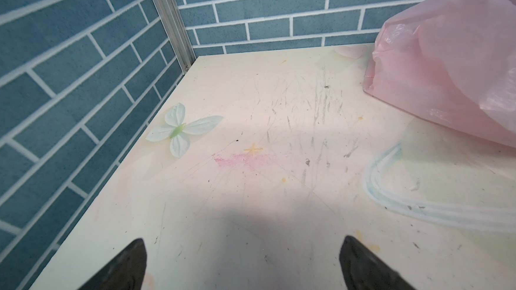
Query: The gripper should point straight at the pink plastic bag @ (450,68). How far must it move in each in-plane direction?
Result: right by 21.0 centimetres, up by 5.3 centimetres
Query: I need the approach-axis distance from the fingertips to the pink plastic bag.
Result: 13.9 centimetres
